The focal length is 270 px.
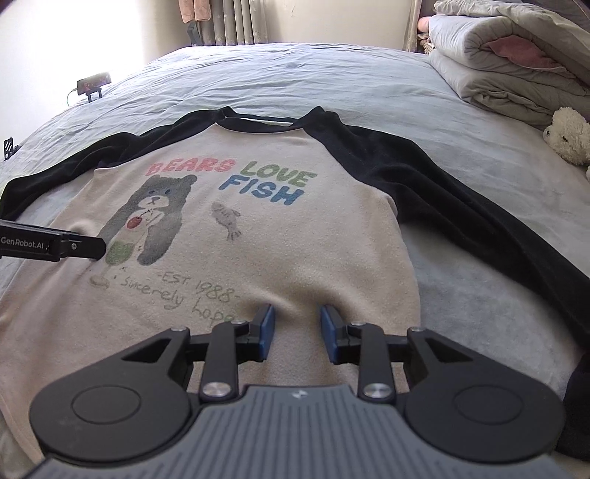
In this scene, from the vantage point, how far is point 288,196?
23.5 centimetres

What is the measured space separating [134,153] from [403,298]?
364mm

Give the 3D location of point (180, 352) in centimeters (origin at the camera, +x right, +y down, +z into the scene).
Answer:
(-3.5, 3.2, 7.3)

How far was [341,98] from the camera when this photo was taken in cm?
43.5

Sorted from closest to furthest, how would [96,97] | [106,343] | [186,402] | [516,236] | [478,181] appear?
[186,402], [106,343], [516,236], [478,181], [96,97]

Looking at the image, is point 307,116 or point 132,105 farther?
point 132,105

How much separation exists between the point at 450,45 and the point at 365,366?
2.619ft

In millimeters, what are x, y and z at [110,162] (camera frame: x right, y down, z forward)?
(-263, -115, 307)

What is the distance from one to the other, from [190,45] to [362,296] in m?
2.89

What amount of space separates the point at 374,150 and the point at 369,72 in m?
0.50

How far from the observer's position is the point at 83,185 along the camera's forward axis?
0.29 m

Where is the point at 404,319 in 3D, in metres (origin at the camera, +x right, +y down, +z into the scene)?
(0.060, 0.042, 0.142)

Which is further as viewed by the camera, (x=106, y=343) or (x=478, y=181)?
(x=478, y=181)

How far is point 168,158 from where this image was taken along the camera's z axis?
30.3 cm

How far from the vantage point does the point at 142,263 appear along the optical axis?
0.19m

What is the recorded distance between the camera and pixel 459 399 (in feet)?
0.15

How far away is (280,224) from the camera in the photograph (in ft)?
0.69

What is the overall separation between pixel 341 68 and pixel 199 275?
721 millimetres

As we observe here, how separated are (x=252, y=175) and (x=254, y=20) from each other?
8.011ft

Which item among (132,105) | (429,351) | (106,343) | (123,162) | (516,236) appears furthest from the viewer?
(132,105)

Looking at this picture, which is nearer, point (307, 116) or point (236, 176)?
point (236, 176)

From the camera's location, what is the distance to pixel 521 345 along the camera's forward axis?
13.0 cm

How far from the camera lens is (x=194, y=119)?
1.184 ft
